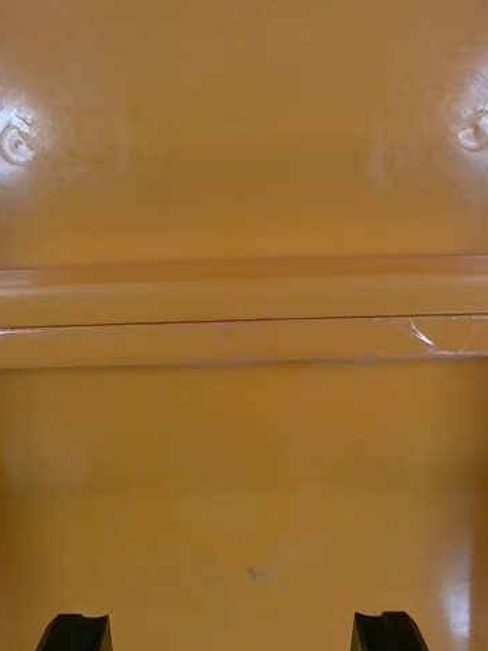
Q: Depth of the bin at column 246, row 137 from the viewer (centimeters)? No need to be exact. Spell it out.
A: Twenty-five centimetres.
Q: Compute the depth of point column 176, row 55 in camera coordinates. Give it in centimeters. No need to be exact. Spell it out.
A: Twenty-five centimetres.
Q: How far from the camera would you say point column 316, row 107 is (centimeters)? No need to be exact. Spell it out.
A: Twenty-five centimetres.
